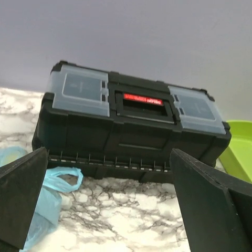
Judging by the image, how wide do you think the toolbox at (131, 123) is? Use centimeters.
24.8cm.

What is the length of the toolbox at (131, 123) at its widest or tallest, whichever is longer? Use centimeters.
38.3cm.

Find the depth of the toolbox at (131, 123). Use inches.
15.0in.

